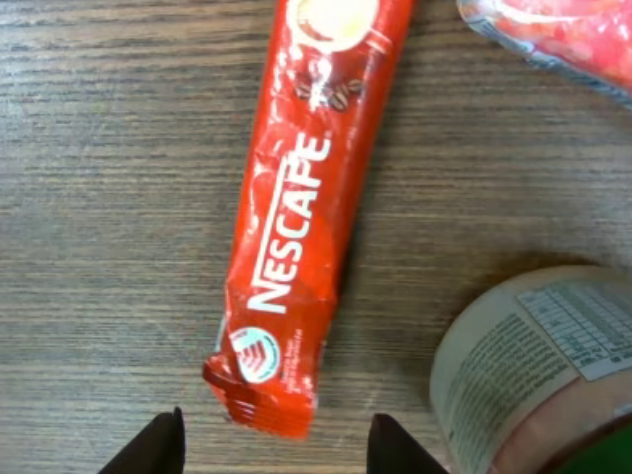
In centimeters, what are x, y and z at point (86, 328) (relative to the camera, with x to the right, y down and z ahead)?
(-6.7, 2.7, 14.6)

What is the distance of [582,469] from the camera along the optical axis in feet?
0.272

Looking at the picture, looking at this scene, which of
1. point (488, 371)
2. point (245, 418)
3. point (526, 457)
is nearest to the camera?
point (526, 457)

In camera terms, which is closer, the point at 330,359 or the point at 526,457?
the point at 526,457

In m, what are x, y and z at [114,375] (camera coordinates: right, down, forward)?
(-0.060, 0.042, 0.151)

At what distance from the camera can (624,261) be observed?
0.140m

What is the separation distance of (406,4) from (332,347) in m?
0.090

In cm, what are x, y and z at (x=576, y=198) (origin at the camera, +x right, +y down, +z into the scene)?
(6.5, -1.0, 13.5)

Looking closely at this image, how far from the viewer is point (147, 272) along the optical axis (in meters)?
0.141

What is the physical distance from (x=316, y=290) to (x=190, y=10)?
73 millimetres

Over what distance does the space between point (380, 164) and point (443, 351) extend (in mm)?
52

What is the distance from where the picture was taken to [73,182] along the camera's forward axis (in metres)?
0.133

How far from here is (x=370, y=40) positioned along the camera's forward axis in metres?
0.115

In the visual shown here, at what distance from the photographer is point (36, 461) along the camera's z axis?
16.1cm

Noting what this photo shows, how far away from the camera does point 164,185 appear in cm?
13.4

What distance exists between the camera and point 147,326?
0.146 meters

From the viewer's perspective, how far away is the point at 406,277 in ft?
0.465

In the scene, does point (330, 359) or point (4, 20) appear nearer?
point (4, 20)

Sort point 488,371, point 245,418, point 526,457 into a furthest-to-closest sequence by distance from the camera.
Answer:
point 245,418 > point 488,371 > point 526,457

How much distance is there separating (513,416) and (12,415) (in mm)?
146

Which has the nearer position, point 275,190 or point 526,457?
point 526,457

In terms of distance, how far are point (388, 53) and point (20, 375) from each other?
0.139 metres

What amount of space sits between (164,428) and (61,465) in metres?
0.108
